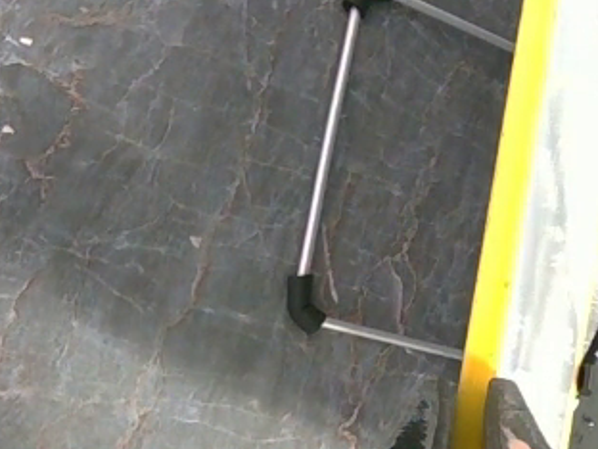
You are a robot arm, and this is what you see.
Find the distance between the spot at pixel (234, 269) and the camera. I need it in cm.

34.5cm

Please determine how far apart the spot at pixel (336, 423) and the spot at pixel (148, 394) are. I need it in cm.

8.3cm

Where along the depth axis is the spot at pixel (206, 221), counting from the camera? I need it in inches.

13.4in

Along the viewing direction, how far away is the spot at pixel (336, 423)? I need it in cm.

36.3cm

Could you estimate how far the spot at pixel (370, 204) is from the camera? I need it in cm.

37.4cm

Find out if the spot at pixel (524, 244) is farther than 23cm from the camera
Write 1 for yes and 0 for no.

0

